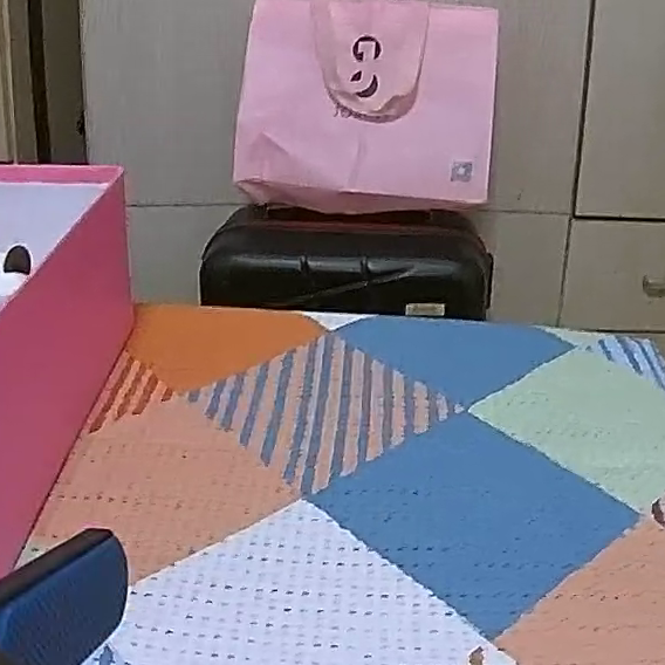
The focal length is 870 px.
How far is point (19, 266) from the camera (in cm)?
46.4
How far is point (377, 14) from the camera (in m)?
1.032
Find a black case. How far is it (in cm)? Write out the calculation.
Position in the image: (272, 259)
Edges: (205, 251), (492, 267)
Span in pixels = sqrt((492 - 205)^2 + (267 - 251)^2) = 287 px
Real span: about 35.1 cm
Depth = focal length * real span / span in pixels = 870 * 35.1 / 287 = 106.4 cm
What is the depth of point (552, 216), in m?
1.240
